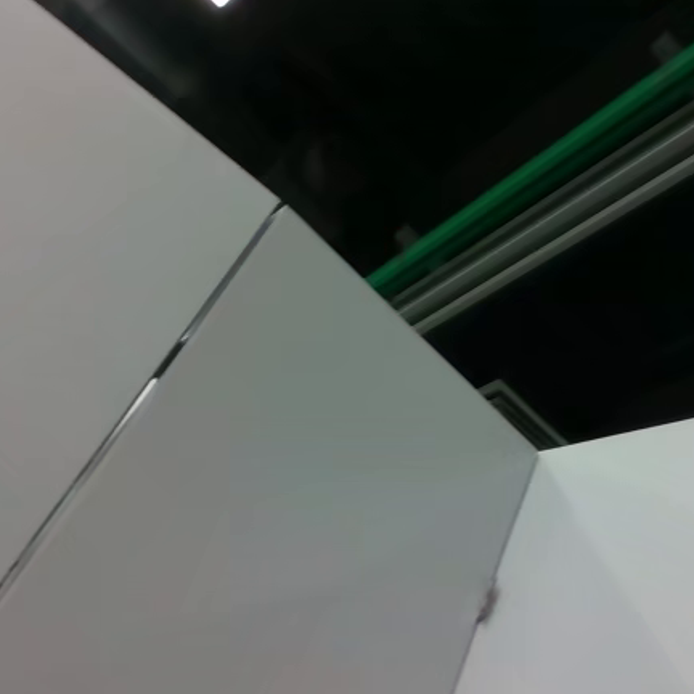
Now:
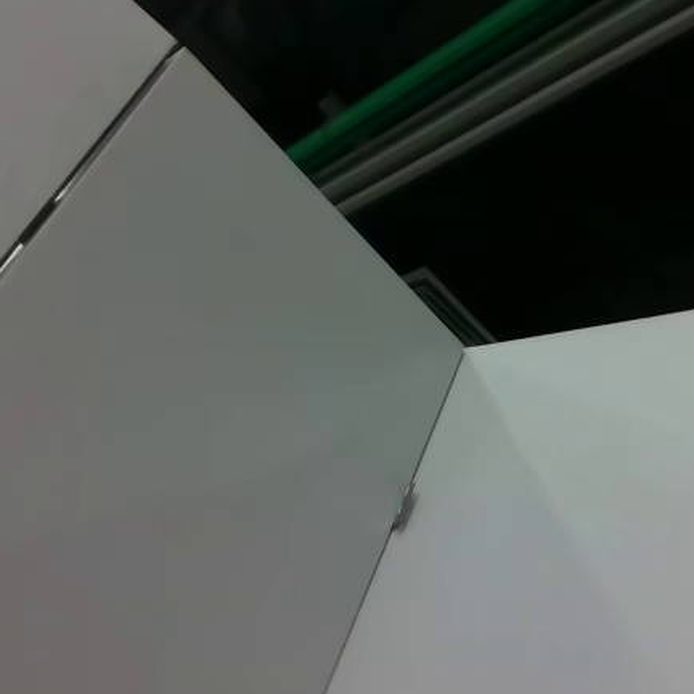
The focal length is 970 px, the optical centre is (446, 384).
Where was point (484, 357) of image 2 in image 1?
[556, 459]
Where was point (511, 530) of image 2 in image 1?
[589, 619]
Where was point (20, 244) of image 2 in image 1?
[154, 379]
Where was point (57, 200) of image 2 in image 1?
[183, 339]
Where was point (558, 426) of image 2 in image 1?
[627, 520]
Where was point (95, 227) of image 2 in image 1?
[215, 361]
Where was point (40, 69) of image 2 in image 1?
[169, 234]
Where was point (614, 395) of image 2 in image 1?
[678, 490]
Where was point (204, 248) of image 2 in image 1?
[305, 373]
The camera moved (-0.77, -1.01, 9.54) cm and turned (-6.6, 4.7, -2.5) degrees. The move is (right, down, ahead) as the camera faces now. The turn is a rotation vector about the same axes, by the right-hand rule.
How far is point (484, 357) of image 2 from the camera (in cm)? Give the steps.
Match in image 1: (556, 459)
Lens distortion: small
Without the rotation = (556, 459) rotated by (6.6, -4.7, 2.5) degrees = (475, 350)
Shift in x = 475 - 484 = -9 px, too small to triangulate
Depth ~ 103.5 cm
